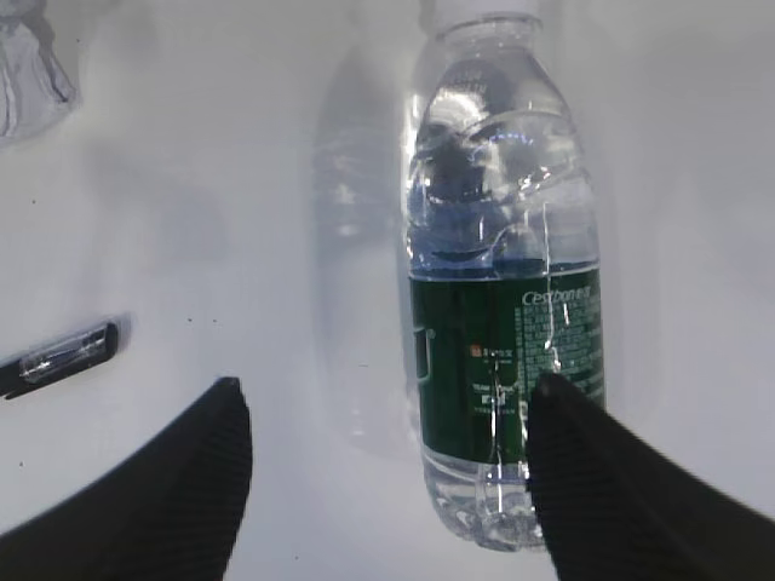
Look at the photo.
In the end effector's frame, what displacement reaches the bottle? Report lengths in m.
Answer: 0.035 meters to the right; 0.013 meters up; 0.058 meters forward.
